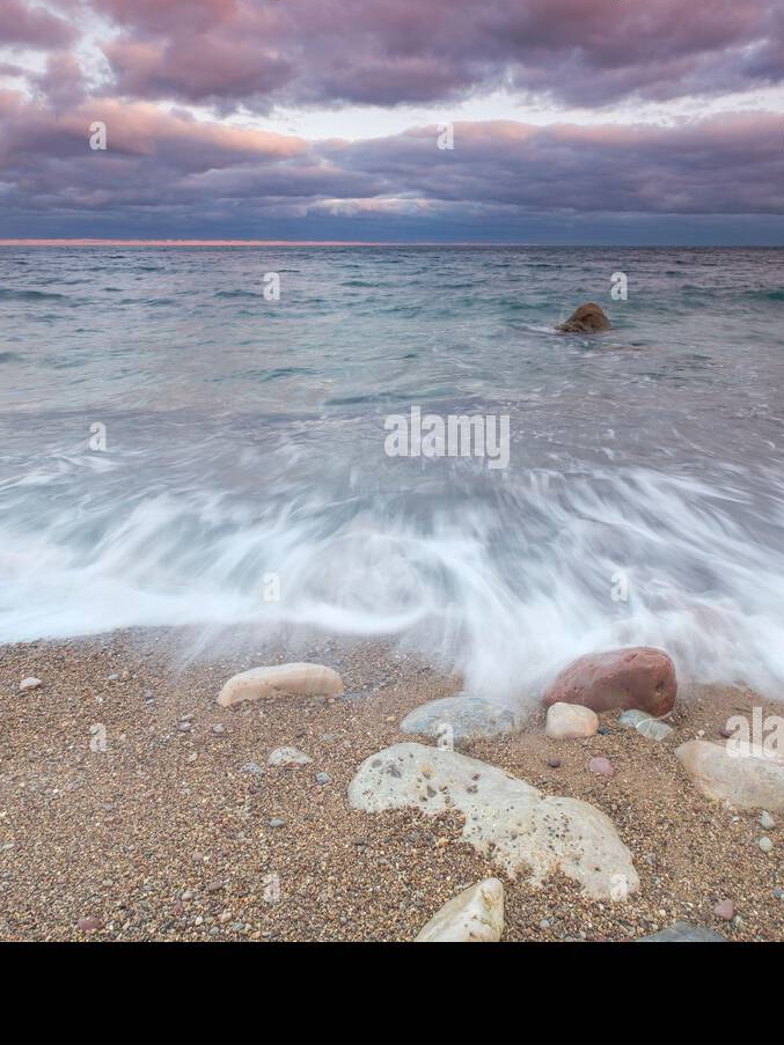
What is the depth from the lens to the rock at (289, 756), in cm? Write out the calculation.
Opposite edges: (267, 757), (311, 757)
Physical size across the view: about 19.4 cm
Apparent size = 311 - 267 = 44 px
Focal length: about 700 px
Depth = focal length * physical size / apparent size = 700 * 19.4 / 44 = 308.6 cm
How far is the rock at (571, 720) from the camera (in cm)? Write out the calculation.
Opposite edges: (544, 721), (599, 721)
Physical size across the view: about 26.4 cm
Apparent size = 599 - 544 = 55 px
Depth = focal length * physical size / apparent size = 700 * 26.4 / 55 = 336.0 cm
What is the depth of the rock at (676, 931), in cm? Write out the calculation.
Opposite edges: (637, 939), (727, 939)
Physical size across the view: about 27.8 cm
Apparent size = 727 - 637 = 90 px
Depth = focal length * physical size / apparent size = 700 * 27.8 / 90 = 216.2 cm
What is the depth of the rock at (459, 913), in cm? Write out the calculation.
Opposite edges: (415, 936), (502, 936)
Physical size across the view: about 26.3 cm
Apparent size = 502 - 415 = 87 px
Depth = focal length * physical size / apparent size = 700 * 26.3 / 87 = 211.6 cm
